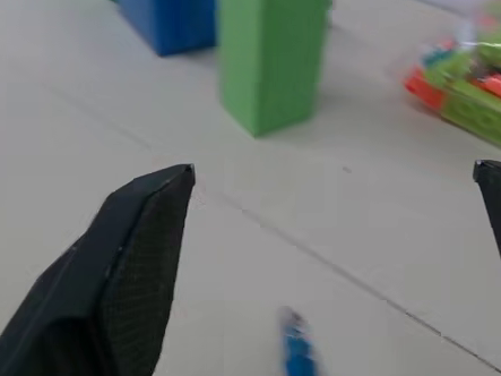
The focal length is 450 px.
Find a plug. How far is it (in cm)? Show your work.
Position in the image: (299, 372)
Edges: (284, 359), (314, 356)
Span in pixels = √((314 − 284)² + (359 − 356)²) = 30 px
Physical span ≈ 1.3 cm
Distance from the camera = focal length × physical span / span in pixels = 450 × 1.3 / 30 = 19.5 cm
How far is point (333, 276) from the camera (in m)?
0.226
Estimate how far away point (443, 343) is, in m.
0.202
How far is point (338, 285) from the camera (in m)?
0.222
